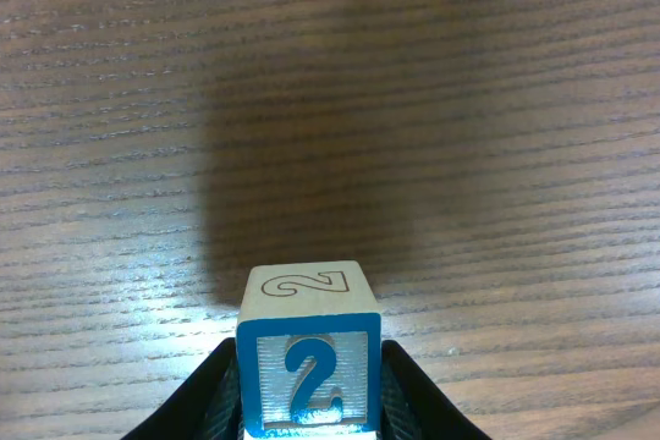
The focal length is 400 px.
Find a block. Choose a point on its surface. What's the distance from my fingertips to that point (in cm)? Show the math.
Where the fingertips would meet: pixel (303, 361), depth: about 9.5 cm
Block: pixel (308, 329), depth: about 7.7 cm
Forward = object depth - fingertip depth = 7.7 - 9.5 = -1.8 cm
Right of the fingertips: about 0.1 cm
Down from the fingertips: about -1.3 cm
Total distance = sqrt(forward^2 + right^2 + down^2) = sqrt((-1.8)^2 + 0.1^2 + (-1.3)^2) = 2.2 cm
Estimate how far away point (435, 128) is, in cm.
9.8
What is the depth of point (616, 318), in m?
0.11
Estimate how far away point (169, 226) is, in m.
0.10
